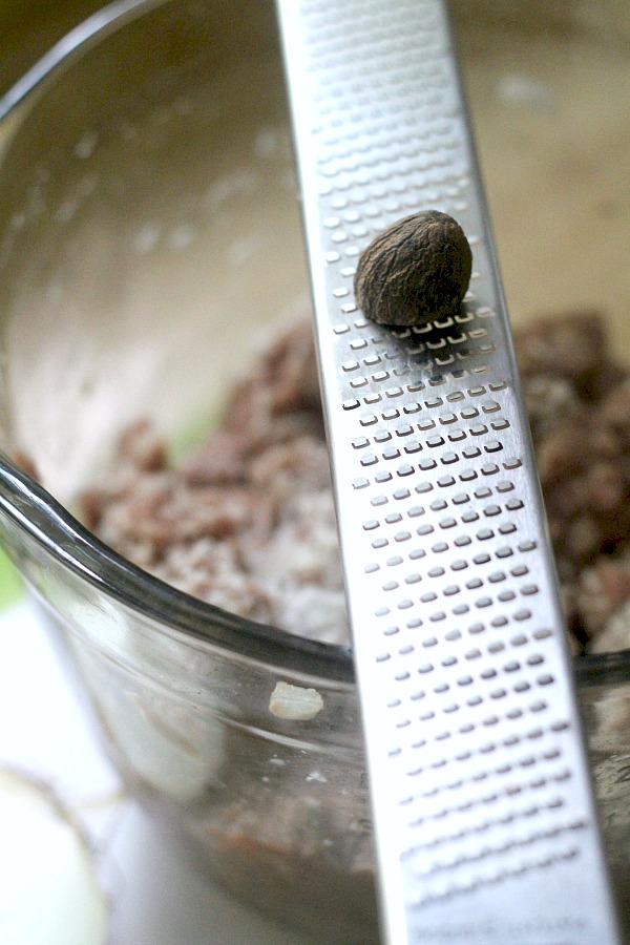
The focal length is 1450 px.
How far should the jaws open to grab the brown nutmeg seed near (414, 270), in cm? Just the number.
1.8

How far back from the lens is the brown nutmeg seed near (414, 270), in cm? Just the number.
24.1

